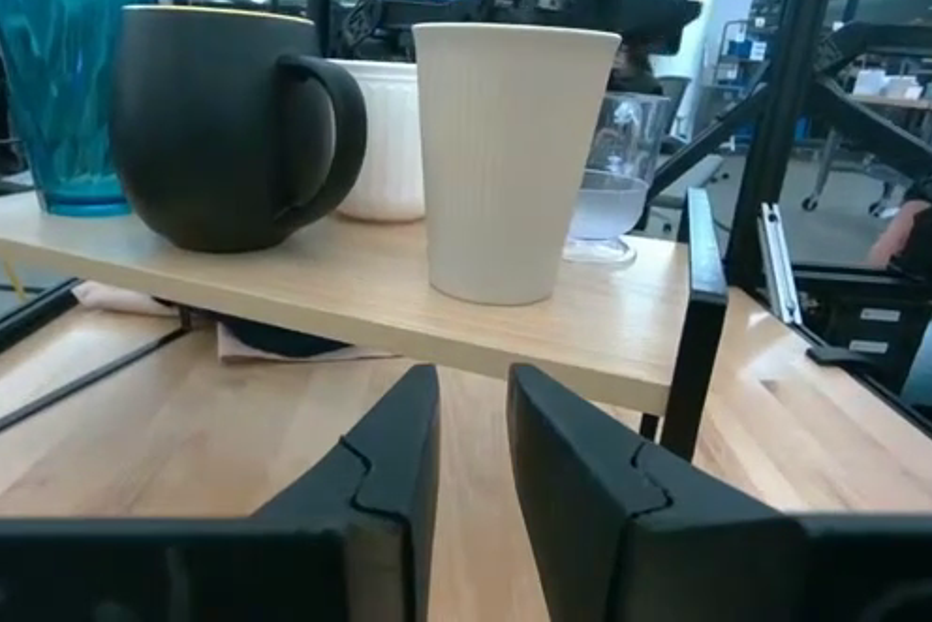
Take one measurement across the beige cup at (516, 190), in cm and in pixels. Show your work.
Actual size ≈ 10.8 cm
Edges: (516, 25), (516, 305)
Apparent size = 305 - 25 = 280 px
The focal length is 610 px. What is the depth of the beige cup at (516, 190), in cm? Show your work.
Depth = focal length × actual size / apparent size = 610 × 10.8 / 280 = 23.5 cm
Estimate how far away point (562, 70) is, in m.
0.212
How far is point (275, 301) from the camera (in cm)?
24.8
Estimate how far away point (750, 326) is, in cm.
65.5
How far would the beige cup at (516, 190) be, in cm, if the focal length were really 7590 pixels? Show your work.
Depth = focal length × actual size / apparent size = 7590 × 10.8 / 280 = 292.8 cm
